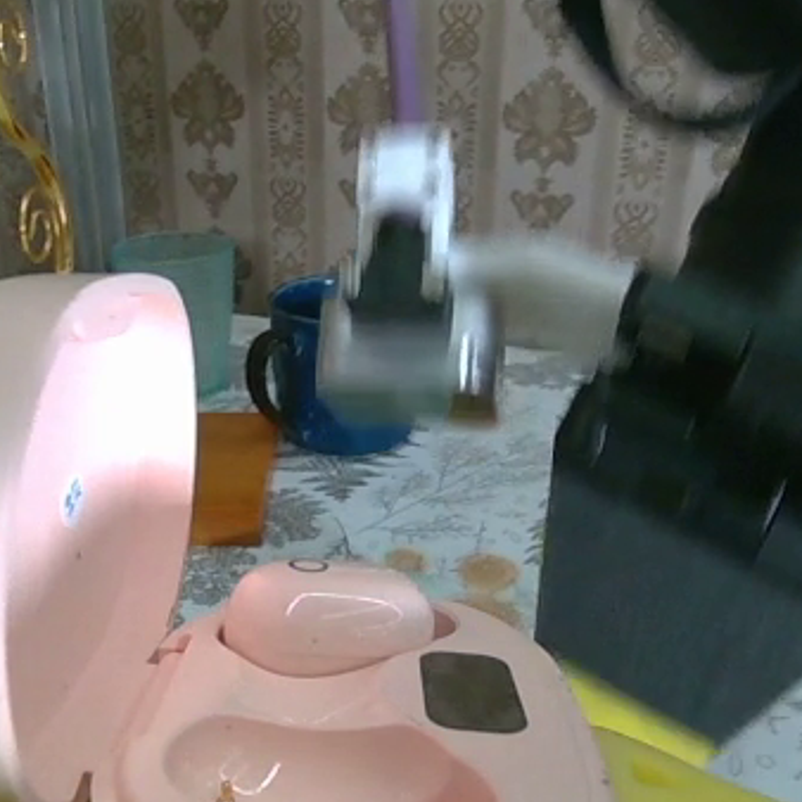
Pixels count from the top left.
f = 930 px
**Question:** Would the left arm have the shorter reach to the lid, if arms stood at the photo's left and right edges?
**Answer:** Yes.

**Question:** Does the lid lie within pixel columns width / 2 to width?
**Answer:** No.

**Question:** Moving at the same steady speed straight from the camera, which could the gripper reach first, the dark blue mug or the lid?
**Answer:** The lid.

